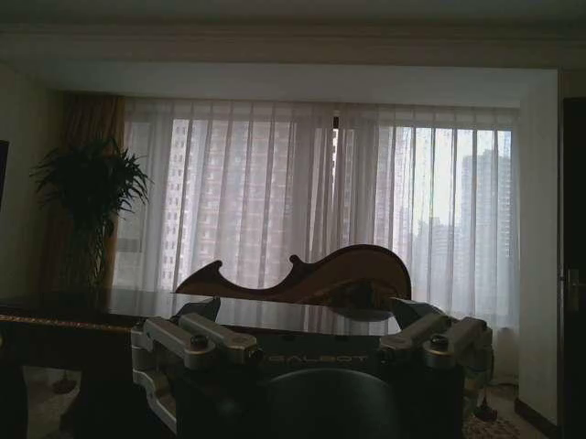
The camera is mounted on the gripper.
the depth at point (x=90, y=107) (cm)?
312 cm.
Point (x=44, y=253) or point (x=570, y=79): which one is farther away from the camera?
Point (x=44, y=253).
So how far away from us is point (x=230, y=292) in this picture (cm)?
242 cm.
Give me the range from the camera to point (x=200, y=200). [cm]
314 cm.
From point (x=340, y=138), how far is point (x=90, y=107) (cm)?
221 cm.
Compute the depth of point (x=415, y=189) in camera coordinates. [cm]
300 cm.
